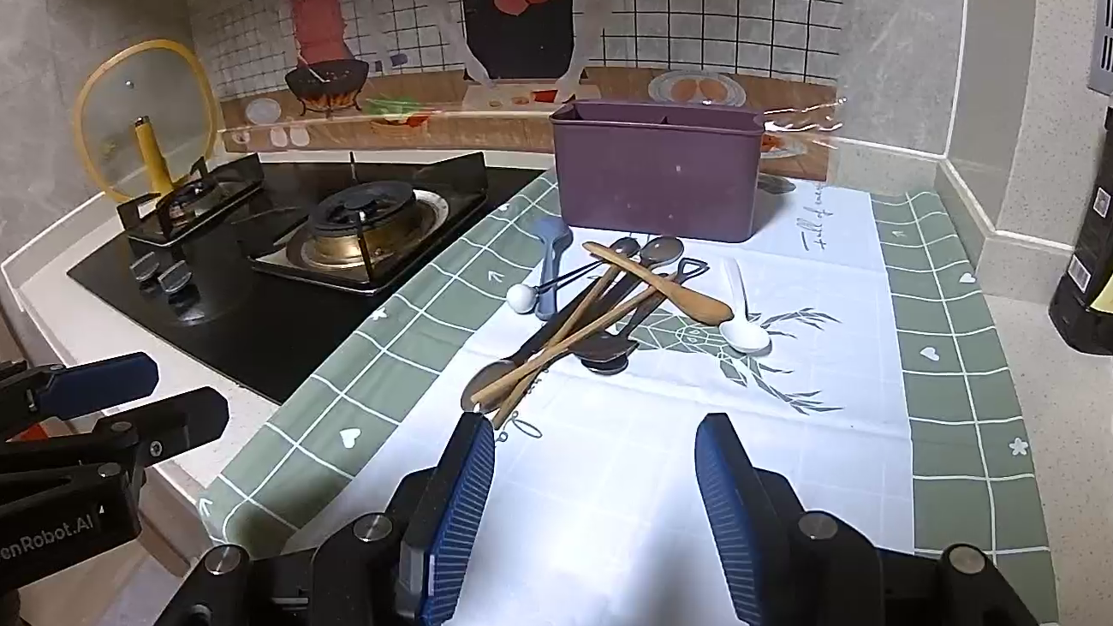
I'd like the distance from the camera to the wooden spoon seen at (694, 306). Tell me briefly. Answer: Depth: 0.383m.
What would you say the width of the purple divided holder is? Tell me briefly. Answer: The purple divided holder: about 0.180m.
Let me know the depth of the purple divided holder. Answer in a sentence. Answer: The purple divided holder sits about 0.453m away.
